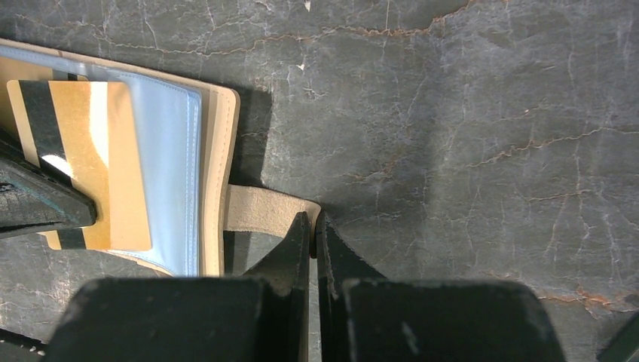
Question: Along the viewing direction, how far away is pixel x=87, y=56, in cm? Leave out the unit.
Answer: 15.6

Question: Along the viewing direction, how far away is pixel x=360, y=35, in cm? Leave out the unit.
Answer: 13.1

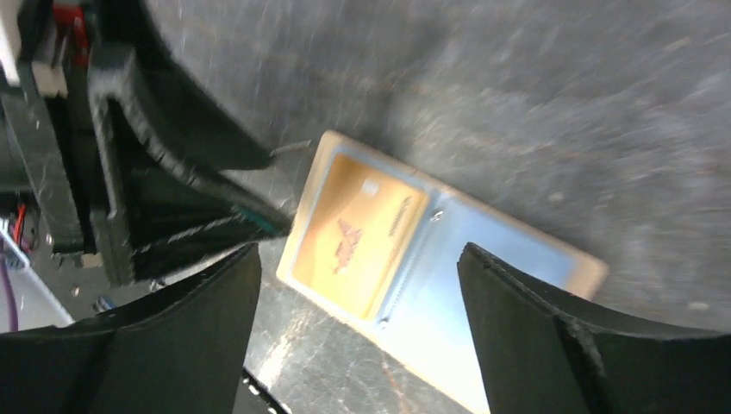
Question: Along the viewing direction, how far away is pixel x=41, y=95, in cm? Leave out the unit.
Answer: 11.0

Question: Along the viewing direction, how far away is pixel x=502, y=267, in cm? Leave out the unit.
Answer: 11.3

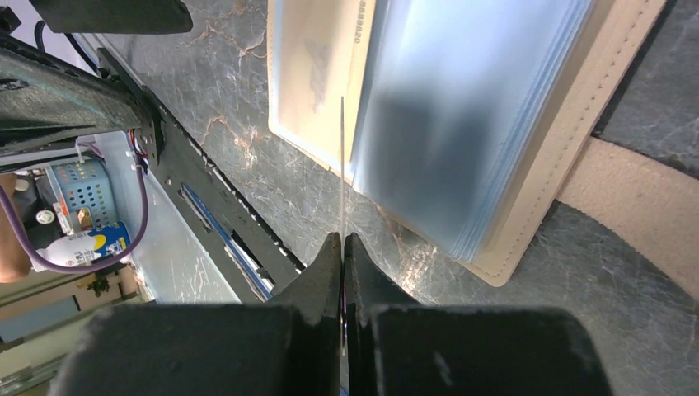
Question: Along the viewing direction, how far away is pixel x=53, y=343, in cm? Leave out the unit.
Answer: 492.3

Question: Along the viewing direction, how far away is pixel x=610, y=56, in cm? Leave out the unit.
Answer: 9.0

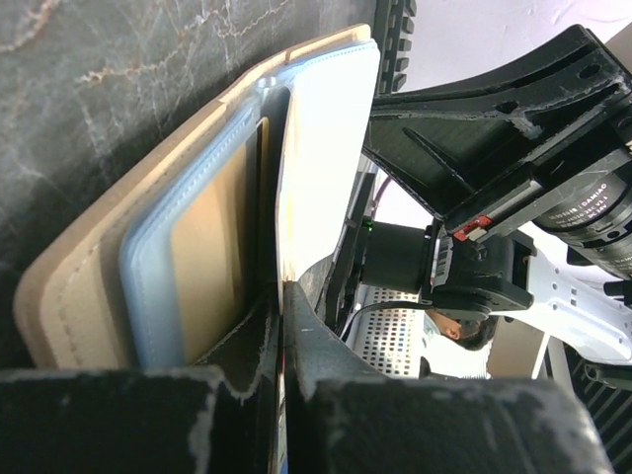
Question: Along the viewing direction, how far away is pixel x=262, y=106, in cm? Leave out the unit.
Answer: 10.9

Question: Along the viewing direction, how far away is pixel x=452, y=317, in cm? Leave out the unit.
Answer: 38.1

